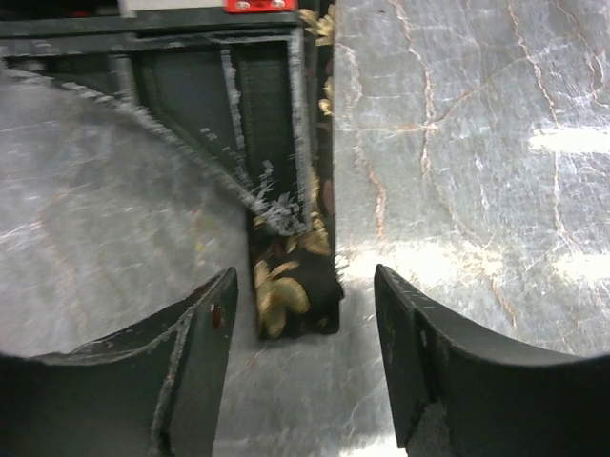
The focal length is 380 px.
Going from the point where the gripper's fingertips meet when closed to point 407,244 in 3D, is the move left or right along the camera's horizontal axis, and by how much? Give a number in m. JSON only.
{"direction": "right", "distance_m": 0.048}

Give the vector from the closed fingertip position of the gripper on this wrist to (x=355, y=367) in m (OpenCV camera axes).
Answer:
(0.022, 0.042, 0.014)

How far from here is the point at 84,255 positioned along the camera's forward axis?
16.9cm

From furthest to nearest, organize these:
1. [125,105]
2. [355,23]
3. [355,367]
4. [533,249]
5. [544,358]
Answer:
[355,23], [533,249], [355,367], [125,105], [544,358]

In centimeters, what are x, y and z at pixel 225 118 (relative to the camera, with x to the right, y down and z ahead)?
(-3.2, -4.1, 13.9)

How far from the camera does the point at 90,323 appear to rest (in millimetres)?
161

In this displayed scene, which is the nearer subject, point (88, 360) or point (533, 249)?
point (88, 360)

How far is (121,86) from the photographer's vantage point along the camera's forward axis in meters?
0.127

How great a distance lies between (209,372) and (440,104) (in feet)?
0.582

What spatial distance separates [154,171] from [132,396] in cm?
14.1

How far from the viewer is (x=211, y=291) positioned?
0.376 feet

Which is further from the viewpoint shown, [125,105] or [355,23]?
[355,23]

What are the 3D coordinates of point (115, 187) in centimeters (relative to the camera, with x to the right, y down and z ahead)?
(-9.4, -2.1, 17.9)

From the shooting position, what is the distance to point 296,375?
0.527 feet

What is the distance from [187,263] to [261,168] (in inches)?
2.33

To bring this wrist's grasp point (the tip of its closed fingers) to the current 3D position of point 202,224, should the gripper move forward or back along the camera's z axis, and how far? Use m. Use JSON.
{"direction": "forward", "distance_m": 0.027}

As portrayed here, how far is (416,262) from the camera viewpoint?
0.178 meters

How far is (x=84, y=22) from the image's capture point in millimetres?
114

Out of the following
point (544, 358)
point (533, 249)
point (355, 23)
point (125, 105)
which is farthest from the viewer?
point (355, 23)

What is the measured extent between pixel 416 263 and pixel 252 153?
0.092m

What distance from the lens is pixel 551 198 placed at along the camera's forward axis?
0.631 feet

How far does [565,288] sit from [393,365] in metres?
0.117

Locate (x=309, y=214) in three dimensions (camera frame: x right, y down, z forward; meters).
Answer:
(-0.001, -0.006, 0.155)

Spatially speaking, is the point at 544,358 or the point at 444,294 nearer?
the point at 544,358

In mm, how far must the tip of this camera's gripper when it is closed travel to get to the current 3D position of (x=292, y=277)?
6

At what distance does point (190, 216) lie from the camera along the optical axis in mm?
177

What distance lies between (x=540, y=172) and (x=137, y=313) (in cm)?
21.1
